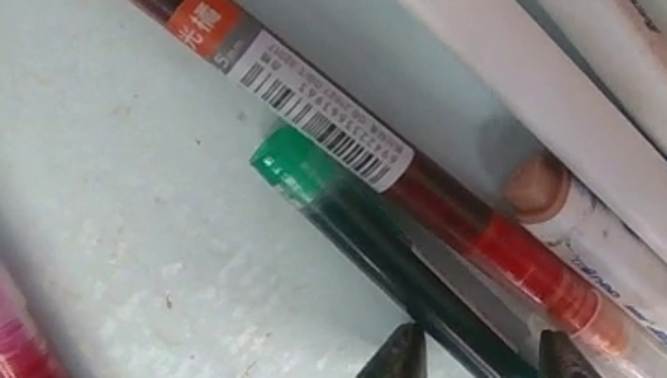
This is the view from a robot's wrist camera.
Find the distance between the surface at <141, 182> and the camera. Give it in centimeters. Roughly is fine. Just the number. 14
which is deeper the surface at <566, 71> or the surface at <488, 356> surface at <488, 356>
How far is the surface at <171, 212> from where the picture was taken? Give it in centimeters. Roughly is fine. Just the number. 14
What is the distance between the camera and the surface at <267, 230>? Give it in centimeters. Roughly is fine. Just the number. 14
how about the surface at <567, 358>, is it farther than 6.5 centimetres from the camera
Return a boolean. true
Under 30 centimetres from the camera, the surface at <506, 356>? Return a boolean. true
What's the spatial distance between the surface at <267, 230> and the surface at <488, 356>? Give it in centimeters. Roughly is fine. Just the number. 5
